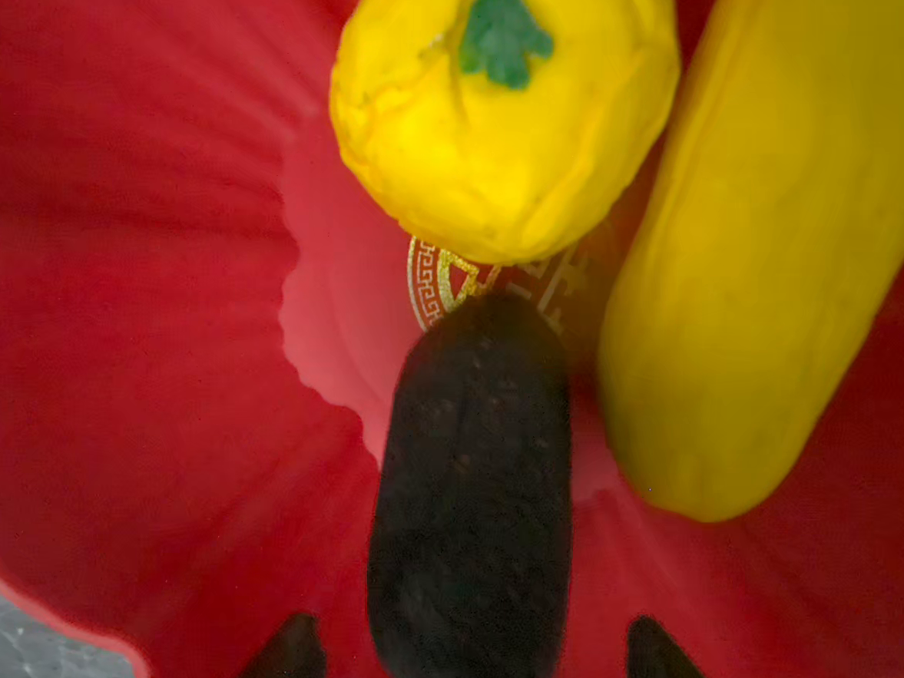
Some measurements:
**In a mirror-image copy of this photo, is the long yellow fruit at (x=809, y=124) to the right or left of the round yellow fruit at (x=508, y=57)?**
left

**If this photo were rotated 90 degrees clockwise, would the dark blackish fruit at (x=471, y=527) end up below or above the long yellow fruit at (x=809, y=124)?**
above

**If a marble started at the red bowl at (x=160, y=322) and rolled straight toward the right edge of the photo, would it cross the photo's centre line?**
yes

